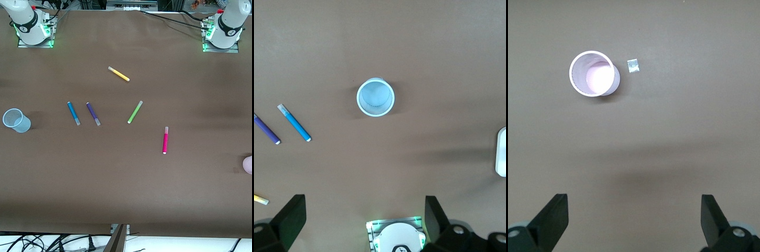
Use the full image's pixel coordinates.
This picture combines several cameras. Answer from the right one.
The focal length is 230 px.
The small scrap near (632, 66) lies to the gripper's left.
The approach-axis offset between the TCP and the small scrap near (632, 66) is 38.5 centimetres.
